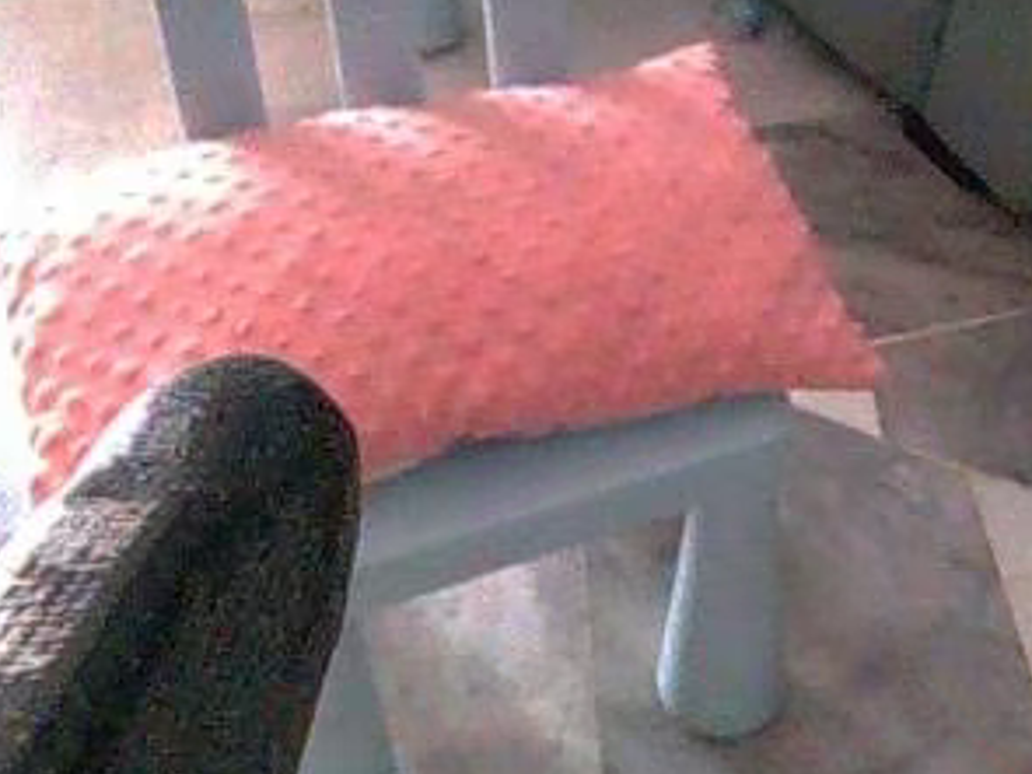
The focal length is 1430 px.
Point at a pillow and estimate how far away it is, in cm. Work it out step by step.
Position in the image: (407, 260)
Edge pixels: (14, 360), (801, 213)
Size in pixels = sqrt((801 - 14)**2 + (360 - 213)**2) = 801 px
True size ~ 40.8 cm
Depth = focal length * true size / size in pixels = 1430 * 40.8 / 801 = 72.8 cm
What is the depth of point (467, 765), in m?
0.939
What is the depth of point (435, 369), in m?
0.684
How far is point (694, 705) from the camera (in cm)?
95.2
